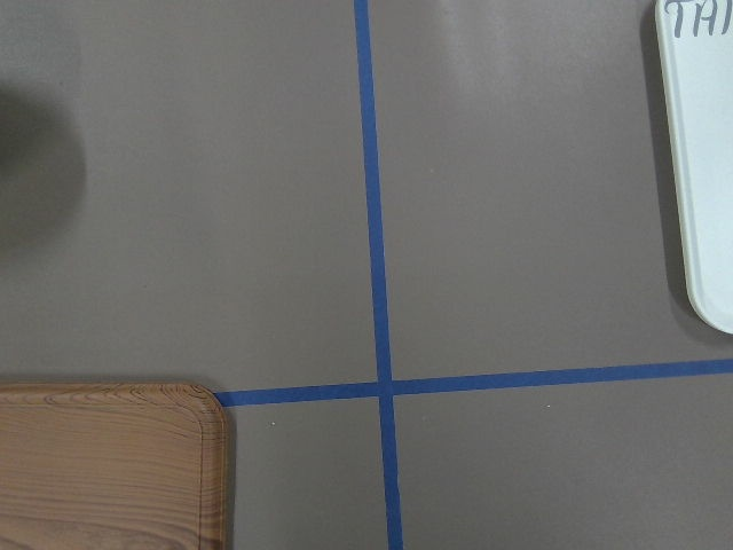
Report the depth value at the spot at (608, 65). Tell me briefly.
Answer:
Depth: 15.4 in.
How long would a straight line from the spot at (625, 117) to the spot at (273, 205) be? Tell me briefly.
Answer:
Just about 10.4 in.
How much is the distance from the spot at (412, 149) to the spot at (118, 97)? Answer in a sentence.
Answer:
My estimate is 8.5 in.
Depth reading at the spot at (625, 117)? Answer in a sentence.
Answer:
The spot at (625, 117) sits about 15.2 in away.
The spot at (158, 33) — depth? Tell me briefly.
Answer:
Close to 15.3 in.
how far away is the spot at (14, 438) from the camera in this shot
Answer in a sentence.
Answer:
I'd say 13.7 in.
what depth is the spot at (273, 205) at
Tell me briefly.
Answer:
14.9 in from the camera.
